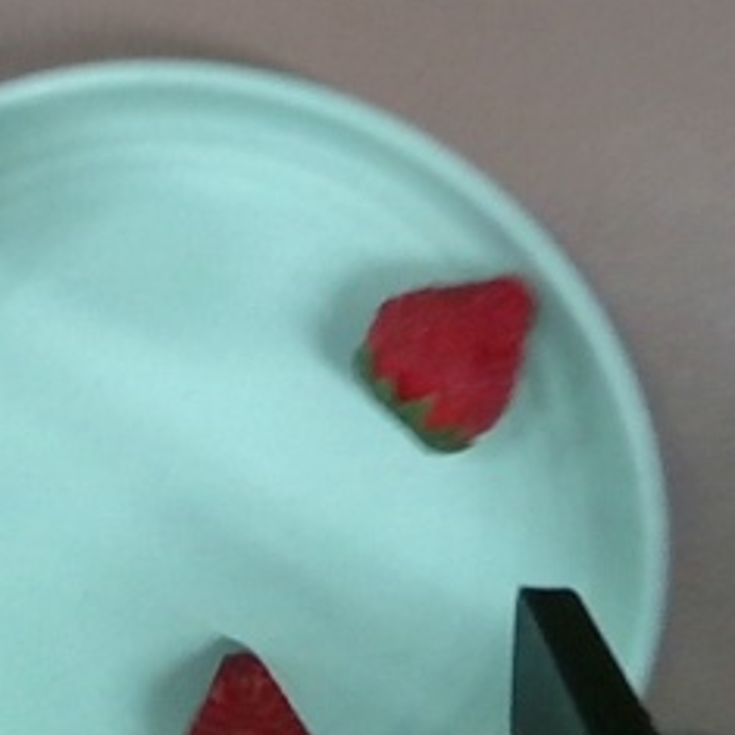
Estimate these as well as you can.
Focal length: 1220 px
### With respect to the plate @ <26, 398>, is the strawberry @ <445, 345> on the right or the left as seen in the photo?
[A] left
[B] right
[B] right

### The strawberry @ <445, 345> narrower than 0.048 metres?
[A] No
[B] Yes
[B] Yes

